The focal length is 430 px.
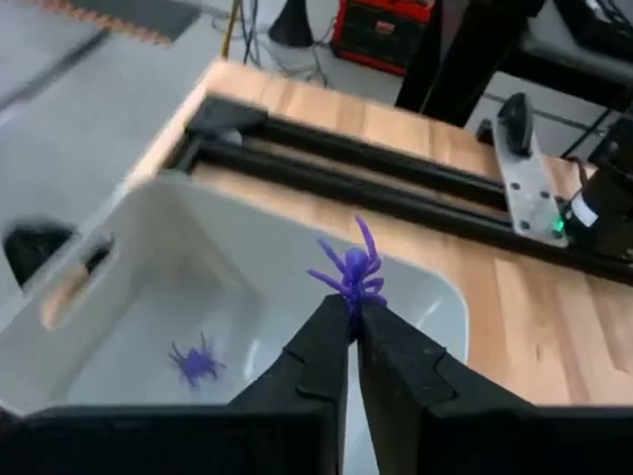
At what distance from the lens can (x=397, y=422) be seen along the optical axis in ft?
0.231

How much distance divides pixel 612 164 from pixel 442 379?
0.340 meters

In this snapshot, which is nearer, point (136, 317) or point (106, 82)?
point (136, 317)

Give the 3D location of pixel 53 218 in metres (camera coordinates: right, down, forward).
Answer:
(-0.827, -0.060, 1.330)

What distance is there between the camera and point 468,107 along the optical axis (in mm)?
658

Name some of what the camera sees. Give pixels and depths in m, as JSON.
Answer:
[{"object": "tiny purple plastic spider", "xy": [351, 276], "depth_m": 0.108}, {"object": "grey rectangular bin", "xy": [86, 314], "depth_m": 0.226}]

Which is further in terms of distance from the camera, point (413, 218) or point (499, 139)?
point (499, 139)

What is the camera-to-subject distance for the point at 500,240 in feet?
1.233

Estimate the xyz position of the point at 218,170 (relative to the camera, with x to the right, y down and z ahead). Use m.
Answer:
(-0.084, -0.057, 0.366)

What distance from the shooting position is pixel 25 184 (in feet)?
4.601

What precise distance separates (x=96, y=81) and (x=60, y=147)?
460mm

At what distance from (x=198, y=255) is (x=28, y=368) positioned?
11.7 cm

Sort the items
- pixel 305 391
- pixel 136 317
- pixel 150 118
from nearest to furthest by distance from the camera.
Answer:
pixel 305 391
pixel 136 317
pixel 150 118

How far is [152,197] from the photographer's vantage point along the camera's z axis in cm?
24.5

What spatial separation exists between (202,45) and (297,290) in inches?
89.65

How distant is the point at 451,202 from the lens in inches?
14.91

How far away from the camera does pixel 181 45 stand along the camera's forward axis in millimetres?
2176

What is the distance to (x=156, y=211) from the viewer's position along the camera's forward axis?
0.252 meters
